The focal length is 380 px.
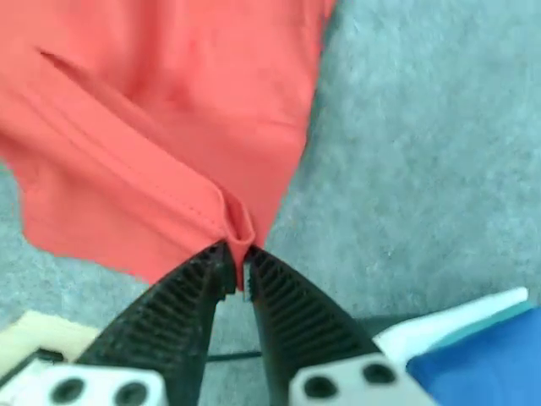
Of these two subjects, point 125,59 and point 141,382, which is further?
point 125,59

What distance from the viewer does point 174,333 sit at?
9.0 centimetres

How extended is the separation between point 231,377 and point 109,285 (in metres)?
0.098

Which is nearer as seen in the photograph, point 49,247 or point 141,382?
point 141,382

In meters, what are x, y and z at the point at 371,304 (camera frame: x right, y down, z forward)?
(0.072, 0.072, 0.260)

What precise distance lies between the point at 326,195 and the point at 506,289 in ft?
0.494

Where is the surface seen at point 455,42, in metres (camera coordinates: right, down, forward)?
(0.119, -0.097, 0.242)

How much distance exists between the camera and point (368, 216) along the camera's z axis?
24.9 cm

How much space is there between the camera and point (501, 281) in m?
0.271

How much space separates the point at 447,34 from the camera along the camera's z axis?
9.45 inches

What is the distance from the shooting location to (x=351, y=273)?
0.839 feet

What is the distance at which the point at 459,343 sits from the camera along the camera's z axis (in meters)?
0.220

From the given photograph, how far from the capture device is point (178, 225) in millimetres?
175

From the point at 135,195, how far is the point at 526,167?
0.258 metres

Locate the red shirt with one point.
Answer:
(161, 127)

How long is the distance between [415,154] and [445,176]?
0.088 ft

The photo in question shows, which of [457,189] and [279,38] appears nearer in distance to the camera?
[279,38]

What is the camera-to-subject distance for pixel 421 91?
9.52 inches
